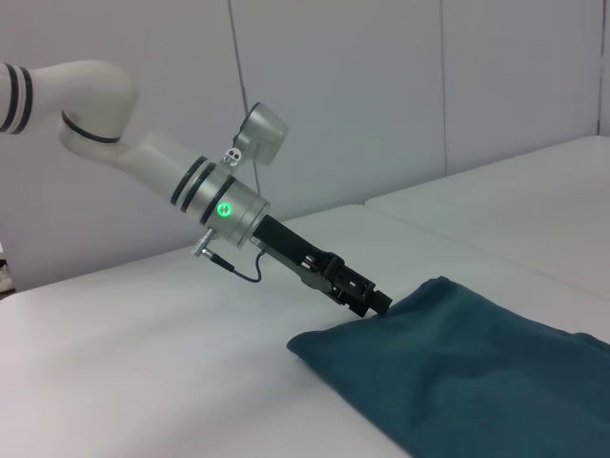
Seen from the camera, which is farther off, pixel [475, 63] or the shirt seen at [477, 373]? Pixel [475, 63]
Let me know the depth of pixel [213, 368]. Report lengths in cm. 58.1 cm
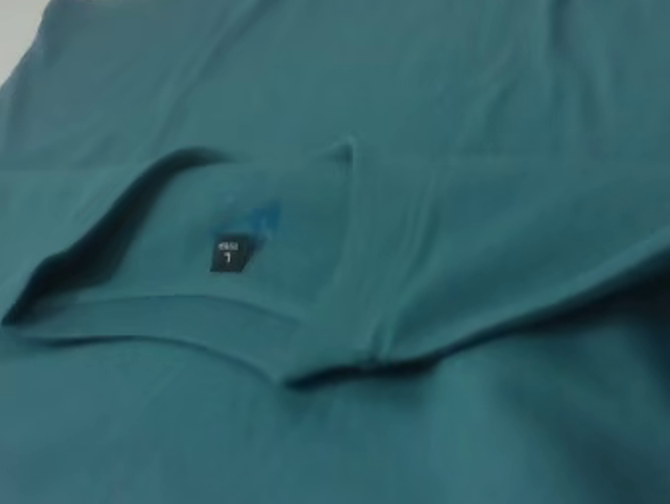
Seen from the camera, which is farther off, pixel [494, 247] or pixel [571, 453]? Pixel [494, 247]
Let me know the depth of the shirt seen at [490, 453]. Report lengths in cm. 29.9 cm
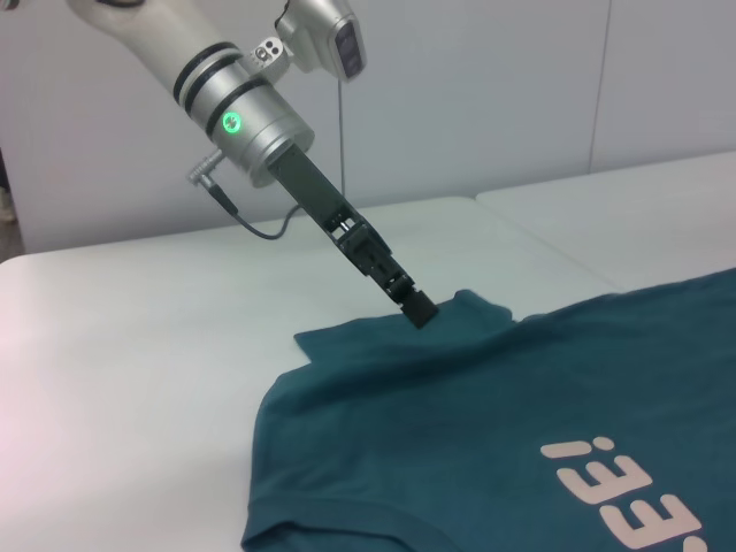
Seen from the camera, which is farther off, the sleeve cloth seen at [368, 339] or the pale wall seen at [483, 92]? The pale wall
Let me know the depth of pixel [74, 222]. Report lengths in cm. 84.1 cm
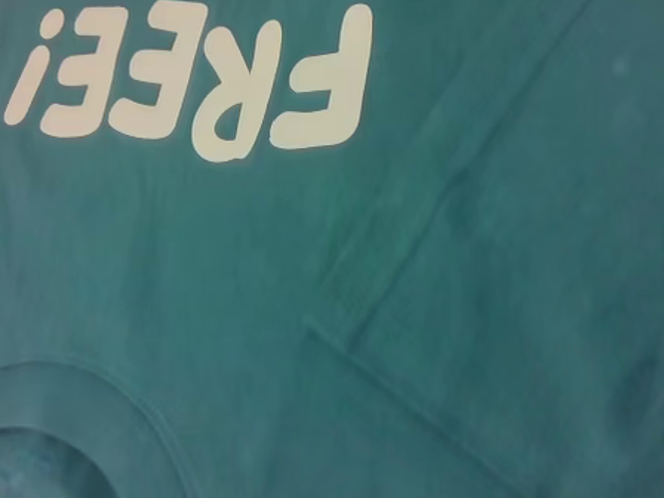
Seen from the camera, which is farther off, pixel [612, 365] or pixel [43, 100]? Pixel [43, 100]
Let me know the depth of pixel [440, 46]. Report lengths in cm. 27.3 cm
